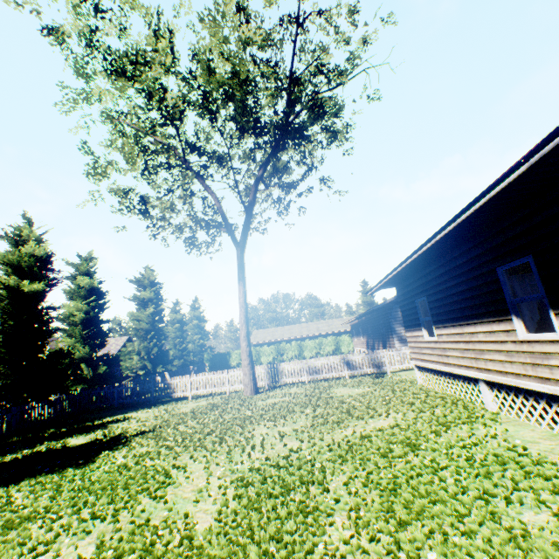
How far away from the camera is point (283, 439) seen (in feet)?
24.4

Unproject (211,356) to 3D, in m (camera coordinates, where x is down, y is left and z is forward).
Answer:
(12.32, 10.79, 44.56)

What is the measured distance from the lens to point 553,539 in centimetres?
302

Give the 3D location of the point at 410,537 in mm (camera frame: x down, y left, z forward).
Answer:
(3007, -1531, 3256)

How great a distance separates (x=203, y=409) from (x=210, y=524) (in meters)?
9.63

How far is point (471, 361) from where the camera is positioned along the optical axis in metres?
7.93

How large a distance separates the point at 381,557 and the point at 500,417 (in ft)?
19.0

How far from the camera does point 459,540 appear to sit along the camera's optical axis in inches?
123

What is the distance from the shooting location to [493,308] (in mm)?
6680

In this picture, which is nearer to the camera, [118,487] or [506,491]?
[506,491]

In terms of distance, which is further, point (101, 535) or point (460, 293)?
point (460, 293)

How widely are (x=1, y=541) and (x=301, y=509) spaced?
15.4 ft

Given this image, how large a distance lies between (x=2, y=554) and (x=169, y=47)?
52.5ft

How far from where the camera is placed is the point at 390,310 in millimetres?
21188

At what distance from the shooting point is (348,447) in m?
6.27

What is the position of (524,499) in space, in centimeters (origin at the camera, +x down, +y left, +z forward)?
(292, -326, 372)

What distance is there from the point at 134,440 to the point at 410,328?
37.4ft

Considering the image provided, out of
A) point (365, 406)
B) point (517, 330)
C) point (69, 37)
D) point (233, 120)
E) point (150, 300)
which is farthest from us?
point (150, 300)

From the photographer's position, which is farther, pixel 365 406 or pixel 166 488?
pixel 365 406

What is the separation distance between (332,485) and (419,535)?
1728mm

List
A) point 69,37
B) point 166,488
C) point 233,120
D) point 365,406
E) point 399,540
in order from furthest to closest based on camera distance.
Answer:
point 233,120 > point 69,37 > point 365,406 > point 166,488 > point 399,540

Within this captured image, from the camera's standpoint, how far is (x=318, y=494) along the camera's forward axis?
4.52 m

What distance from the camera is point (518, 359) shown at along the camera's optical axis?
241 inches
